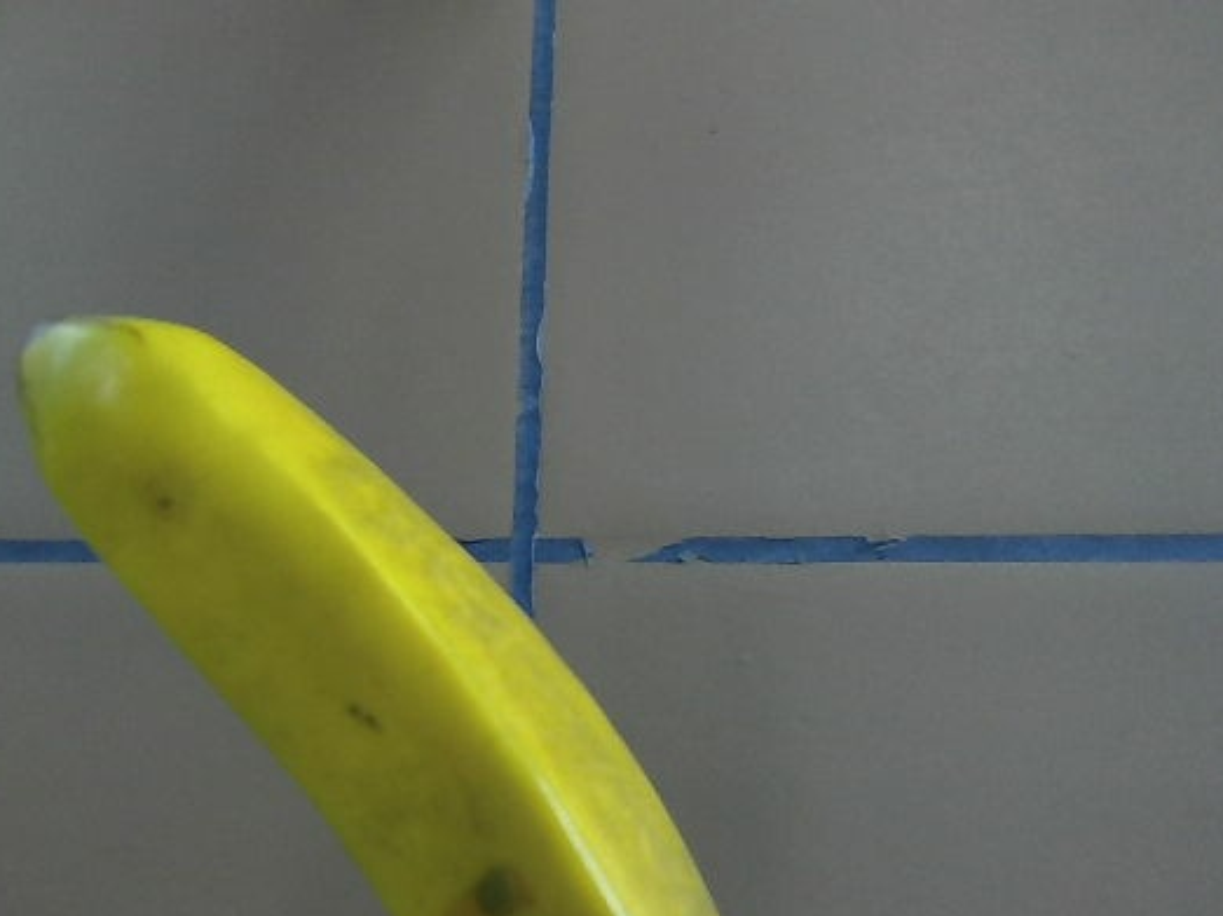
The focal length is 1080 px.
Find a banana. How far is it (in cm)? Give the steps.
Location: (502, 821)
Edges: (308, 791), (538, 633)
Size in the image = √((538 - 308)² + (791 - 633)²) = 279 px
Physical size ≈ 3.2 cm
Distance = focal length · physical size / size in the image = 1080 · 3.2 / 279 = 12.4 cm
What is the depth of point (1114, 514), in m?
0.38
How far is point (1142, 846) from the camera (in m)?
0.34
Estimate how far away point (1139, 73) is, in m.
0.43
